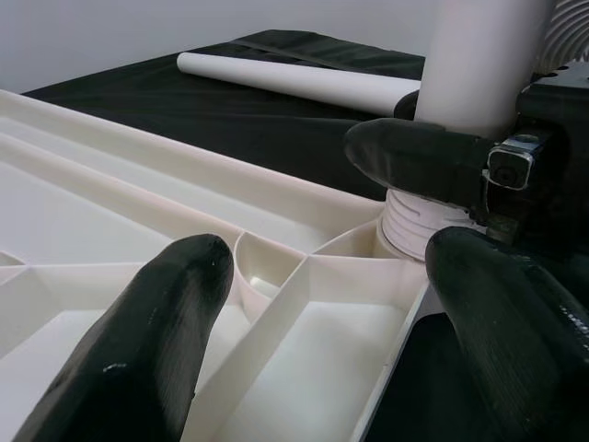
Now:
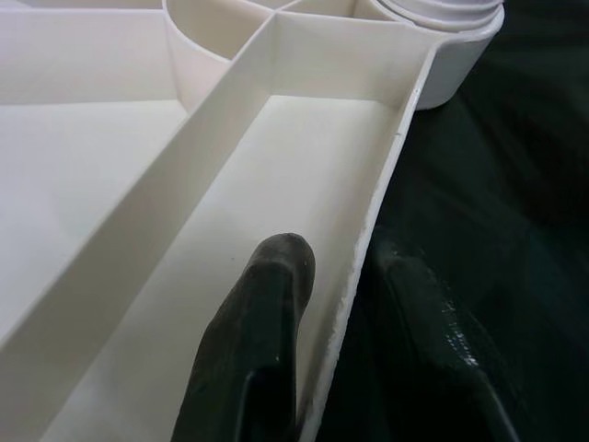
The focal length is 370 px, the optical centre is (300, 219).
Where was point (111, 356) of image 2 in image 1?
out of view
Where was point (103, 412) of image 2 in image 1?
out of view
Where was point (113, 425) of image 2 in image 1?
out of view
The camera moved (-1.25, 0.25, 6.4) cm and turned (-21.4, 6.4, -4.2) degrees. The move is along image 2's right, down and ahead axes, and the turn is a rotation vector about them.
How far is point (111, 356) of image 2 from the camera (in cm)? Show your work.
Same point in image 1: out of view, so can't triangulate
Depth ≈ 10.9 cm
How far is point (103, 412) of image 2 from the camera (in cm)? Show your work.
Same point in image 1: out of view, so can't triangulate
Depth ≈ 9.9 cm
